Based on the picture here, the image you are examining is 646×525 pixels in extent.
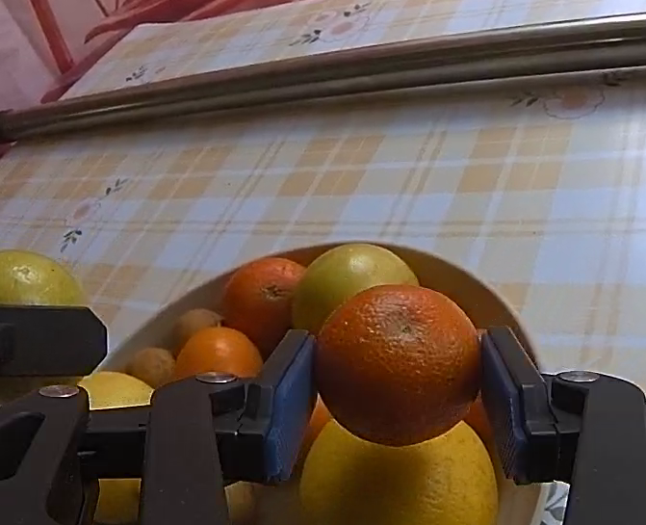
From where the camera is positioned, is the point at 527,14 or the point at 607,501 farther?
the point at 527,14

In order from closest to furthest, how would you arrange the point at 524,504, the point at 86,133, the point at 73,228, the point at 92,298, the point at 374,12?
the point at 524,504, the point at 92,298, the point at 73,228, the point at 374,12, the point at 86,133

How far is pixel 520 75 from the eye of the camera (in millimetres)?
364

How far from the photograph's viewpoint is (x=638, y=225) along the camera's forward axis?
0.27 meters

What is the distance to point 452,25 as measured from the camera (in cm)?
45.0

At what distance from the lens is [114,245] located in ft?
1.39

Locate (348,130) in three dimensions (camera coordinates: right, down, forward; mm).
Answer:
(14, -75, 406)

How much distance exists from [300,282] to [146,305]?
5.27 inches

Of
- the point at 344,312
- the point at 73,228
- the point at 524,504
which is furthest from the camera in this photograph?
the point at 73,228

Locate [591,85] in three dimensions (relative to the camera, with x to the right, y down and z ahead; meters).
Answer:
(0.138, -0.090, 0.344)

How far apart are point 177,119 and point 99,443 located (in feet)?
1.45

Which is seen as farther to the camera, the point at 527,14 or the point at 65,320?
the point at 527,14

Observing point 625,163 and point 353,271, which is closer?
point 353,271

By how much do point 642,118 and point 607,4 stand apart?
0.13 metres

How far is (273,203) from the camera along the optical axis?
38.3cm

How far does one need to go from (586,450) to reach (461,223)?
0.790 feet

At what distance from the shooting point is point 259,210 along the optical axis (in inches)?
15.13

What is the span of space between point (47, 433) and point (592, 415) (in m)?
0.07

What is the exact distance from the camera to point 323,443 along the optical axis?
0.19 m

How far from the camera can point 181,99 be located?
49.4 centimetres

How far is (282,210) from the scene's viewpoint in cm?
37.6

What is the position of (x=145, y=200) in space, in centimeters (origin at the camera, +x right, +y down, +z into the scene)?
(-11.2, -3.7, 44.4)

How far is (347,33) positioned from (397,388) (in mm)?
425
